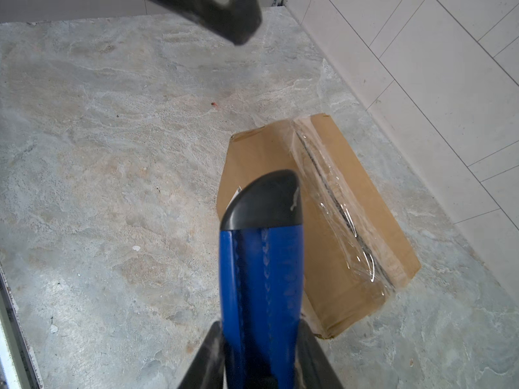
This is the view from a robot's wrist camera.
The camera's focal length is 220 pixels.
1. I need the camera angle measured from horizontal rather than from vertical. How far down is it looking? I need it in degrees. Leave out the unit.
58
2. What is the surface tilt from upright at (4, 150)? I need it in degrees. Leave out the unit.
90
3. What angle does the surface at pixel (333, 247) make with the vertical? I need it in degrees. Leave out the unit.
80
